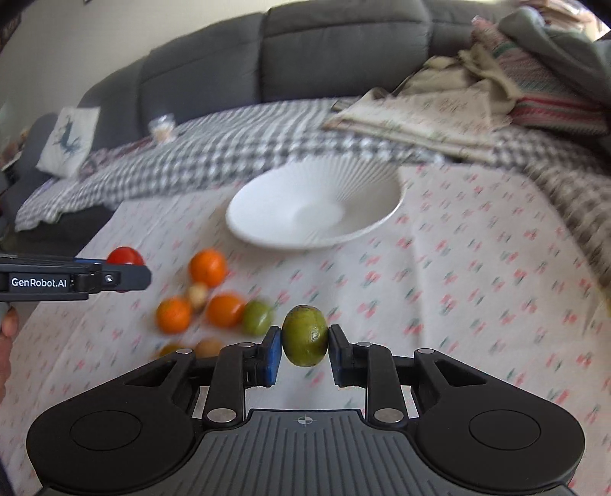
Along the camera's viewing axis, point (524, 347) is 7 in out.
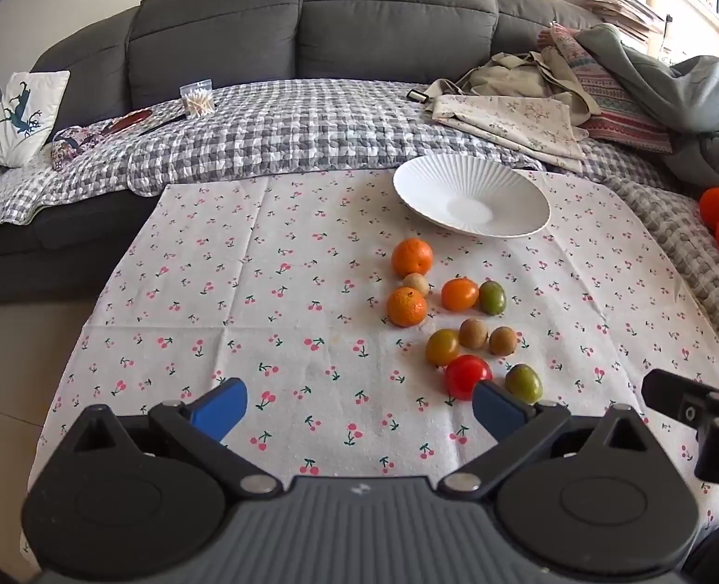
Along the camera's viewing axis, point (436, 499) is 2 in out.
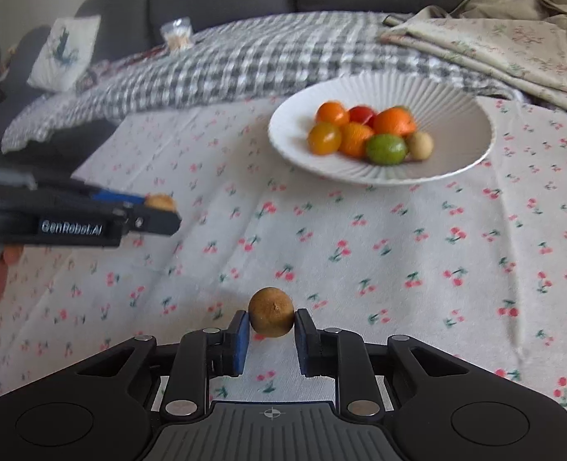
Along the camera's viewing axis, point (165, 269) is 10 in out.
